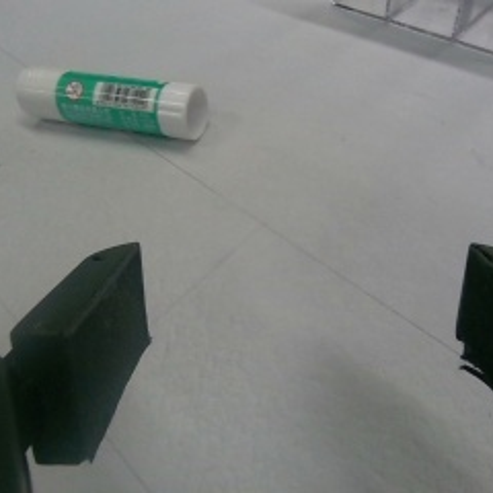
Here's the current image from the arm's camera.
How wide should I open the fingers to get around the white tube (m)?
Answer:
It measures about 0.023 meters.
